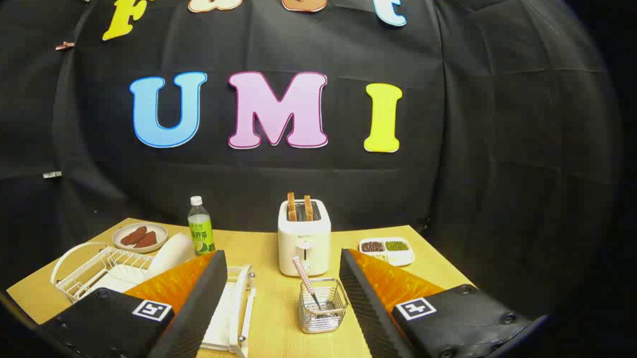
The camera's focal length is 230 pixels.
Hey, which is nearer the camera, the point at x=255, y=259 or the spoon at x=306, y=282?
Options: the spoon at x=306, y=282 | the point at x=255, y=259
the spoon at x=306, y=282

Answer this for the image: the point at x=131, y=186 closer to the camera than the point at x=293, y=298?
Options: Yes | No
No

From this vantage point, how far off is the point at x=292, y=125?
Options: 80.9 centimetres | 126.6 centimetres
80.9 centimetres

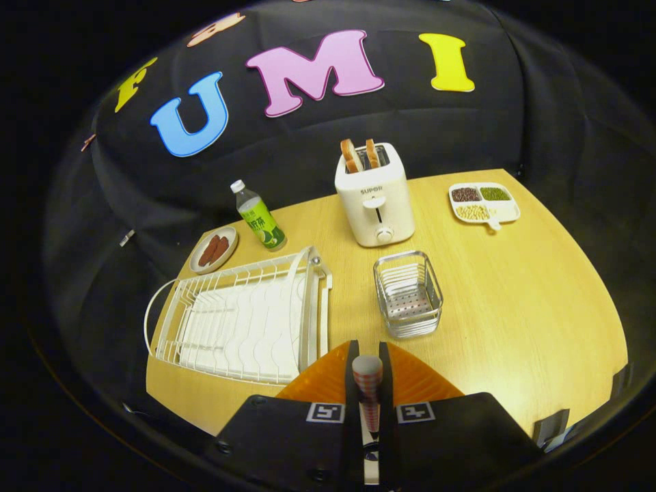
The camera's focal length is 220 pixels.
Hey, which is nearer the camera, the point at x=462, y=167 or the point at x=400, y=199?
Options: the point at x=400, y=199 | the point at x=462, y=167
the point at x=400, y=199

Answer this for the image: the point at x=393, y=277 closer to the camera than the point at x=309, y=386?
Options: No | Yes
No

From this vantage point, how far off is the point at x=317, y=140?
Options: 43.0 centimetres | 62.3 centimetres
62.3 centimetres

